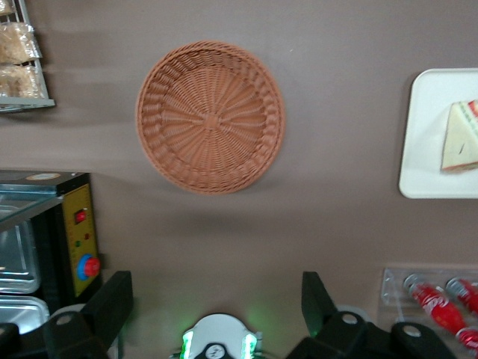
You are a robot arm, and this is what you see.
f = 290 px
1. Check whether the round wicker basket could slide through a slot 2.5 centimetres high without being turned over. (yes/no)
no
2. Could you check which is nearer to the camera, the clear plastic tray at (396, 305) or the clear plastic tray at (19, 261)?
the clear plastic tray at (19, 261)
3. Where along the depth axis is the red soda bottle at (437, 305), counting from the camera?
~59.2 centimetres
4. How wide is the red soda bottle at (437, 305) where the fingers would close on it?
~5.2 centimetres
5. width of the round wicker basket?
~28.9 centimetres
